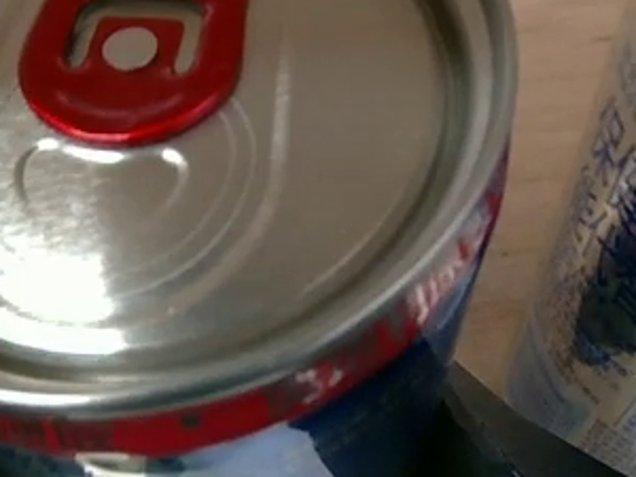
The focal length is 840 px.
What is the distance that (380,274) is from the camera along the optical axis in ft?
0.208

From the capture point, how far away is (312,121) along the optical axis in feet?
0.230

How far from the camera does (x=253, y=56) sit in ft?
0.240

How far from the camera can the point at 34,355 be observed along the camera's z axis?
61 millimetres

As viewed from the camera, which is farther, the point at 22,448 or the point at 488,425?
the point at 488,425

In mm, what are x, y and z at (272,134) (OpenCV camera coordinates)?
(-4, -9, 69)

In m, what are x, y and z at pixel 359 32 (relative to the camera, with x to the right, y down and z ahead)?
(0.004, -0.018, 0.074)

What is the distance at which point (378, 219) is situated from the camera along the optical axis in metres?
0.066

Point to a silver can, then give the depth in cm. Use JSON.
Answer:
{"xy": [140, 113], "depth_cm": 6.7}

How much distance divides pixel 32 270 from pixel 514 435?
61 mm

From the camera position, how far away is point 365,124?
70mm

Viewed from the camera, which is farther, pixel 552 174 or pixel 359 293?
pixel 552 174

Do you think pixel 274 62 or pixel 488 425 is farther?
pixel 488 425

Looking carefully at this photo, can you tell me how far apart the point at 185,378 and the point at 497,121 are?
0.032 metres

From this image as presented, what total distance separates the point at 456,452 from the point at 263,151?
5.2 centimetres

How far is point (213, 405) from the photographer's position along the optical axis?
62mm

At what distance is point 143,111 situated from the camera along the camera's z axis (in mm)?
67
